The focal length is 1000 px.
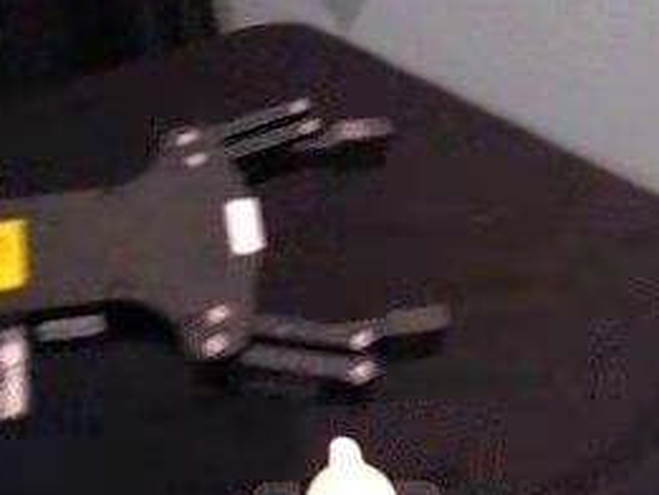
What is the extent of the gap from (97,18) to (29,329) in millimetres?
674

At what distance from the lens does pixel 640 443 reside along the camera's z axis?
390 mm

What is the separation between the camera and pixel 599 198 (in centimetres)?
53.6

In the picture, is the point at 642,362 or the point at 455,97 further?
the point at 455,97

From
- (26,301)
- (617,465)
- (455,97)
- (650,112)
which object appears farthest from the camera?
(455,97)

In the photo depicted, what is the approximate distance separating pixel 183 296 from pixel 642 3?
32.6cm

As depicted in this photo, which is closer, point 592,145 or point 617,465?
point 617,465

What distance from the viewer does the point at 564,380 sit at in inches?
16.72

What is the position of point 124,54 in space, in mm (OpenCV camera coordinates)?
(-191, -181, 917)

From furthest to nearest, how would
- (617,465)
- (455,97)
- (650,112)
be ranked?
1. (455,97)
2. (650,112)
3. (617,465)

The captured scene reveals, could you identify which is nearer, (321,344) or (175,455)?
(321,344)

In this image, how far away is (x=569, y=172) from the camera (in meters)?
0.562

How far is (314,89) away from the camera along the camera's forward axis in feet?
2.274

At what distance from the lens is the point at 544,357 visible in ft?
1.438

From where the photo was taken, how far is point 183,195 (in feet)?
1.006

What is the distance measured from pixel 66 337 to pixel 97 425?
14.9cm

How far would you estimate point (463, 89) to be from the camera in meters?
0.659

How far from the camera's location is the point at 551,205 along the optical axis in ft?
1.763

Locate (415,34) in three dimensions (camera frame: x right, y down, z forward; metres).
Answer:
(0.059, -0.148, 0.683)

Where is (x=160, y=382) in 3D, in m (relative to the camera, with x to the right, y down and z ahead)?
(-0.076, 0.060, 0.449)

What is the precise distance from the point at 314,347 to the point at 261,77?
0.469 metres

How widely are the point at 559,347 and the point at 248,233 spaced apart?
0.643 feet

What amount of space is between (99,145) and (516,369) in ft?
1.160
